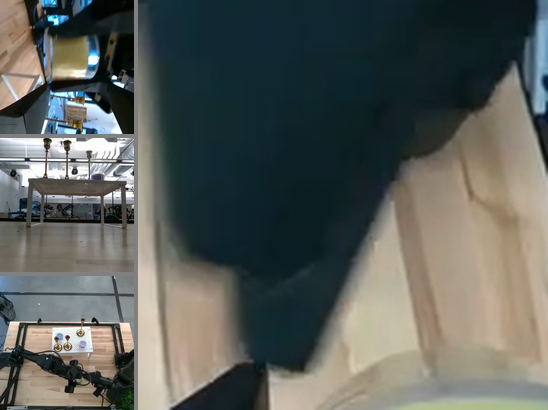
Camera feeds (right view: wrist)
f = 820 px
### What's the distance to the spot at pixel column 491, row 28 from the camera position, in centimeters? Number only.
14.8

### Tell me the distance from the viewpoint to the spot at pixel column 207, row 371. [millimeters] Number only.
413

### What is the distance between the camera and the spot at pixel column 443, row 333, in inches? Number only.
17.0

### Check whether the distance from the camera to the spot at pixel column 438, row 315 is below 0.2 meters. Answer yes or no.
no

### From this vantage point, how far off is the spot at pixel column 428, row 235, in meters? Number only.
0.461

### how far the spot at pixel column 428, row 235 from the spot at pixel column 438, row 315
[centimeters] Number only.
4.9

